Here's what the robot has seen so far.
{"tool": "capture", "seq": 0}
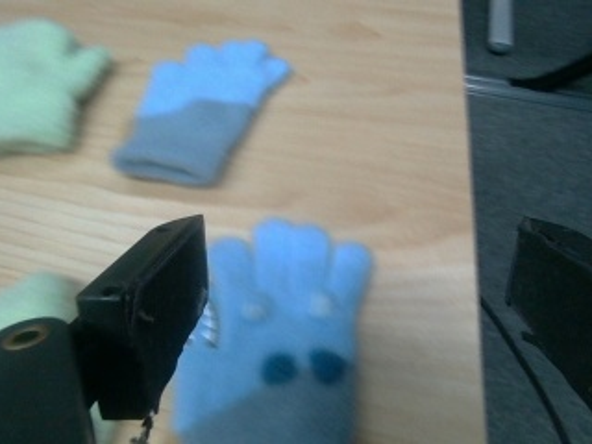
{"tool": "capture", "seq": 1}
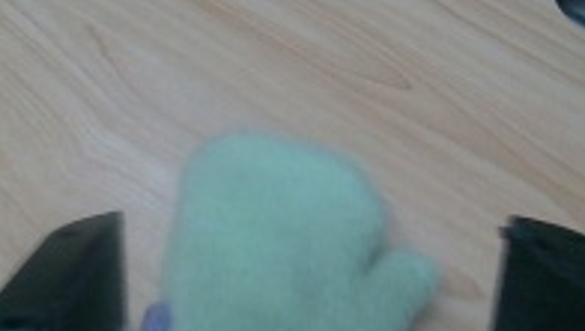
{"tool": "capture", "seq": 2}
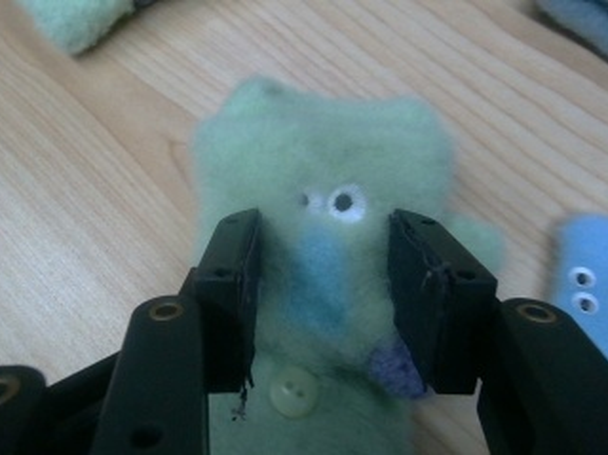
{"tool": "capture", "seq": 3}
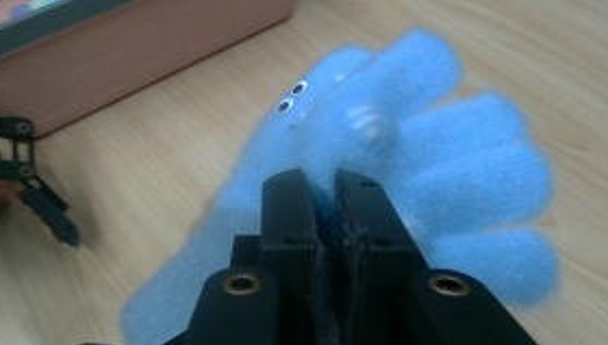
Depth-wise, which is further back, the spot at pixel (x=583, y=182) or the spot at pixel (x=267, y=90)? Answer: The spot at pixel (x=267, y=90).
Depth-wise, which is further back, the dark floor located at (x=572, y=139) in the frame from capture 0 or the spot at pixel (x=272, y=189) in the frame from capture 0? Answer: The dark floor located at (x=572, y=139) in the frame from capture 0.
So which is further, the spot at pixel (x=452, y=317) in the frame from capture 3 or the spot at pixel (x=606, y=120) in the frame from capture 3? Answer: The spot at pixel (x=606, y=120) in the frame from capture 3.
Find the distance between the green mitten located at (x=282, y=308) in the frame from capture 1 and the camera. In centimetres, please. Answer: Approximately 19 cm.
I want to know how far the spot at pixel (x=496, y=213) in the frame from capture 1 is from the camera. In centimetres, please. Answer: Approximately 24 cm.
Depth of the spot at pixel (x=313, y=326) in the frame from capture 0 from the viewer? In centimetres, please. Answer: Approximately 17 cm.
